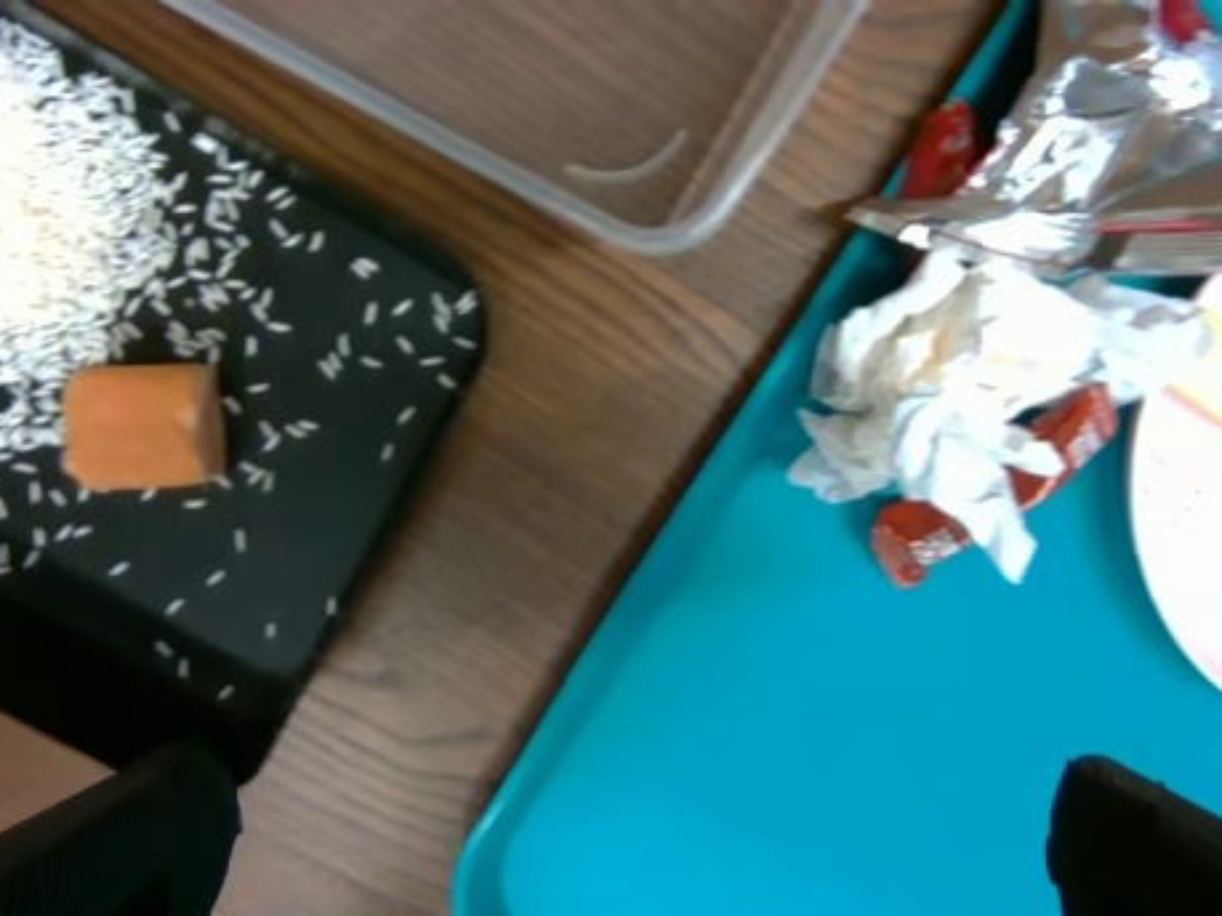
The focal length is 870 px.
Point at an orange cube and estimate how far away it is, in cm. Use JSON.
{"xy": [147, 424], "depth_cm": 25.7}
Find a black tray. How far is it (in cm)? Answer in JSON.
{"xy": [296, 544], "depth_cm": 28.7}
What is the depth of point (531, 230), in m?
0.272
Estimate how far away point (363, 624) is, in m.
0.295
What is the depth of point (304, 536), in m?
0.286
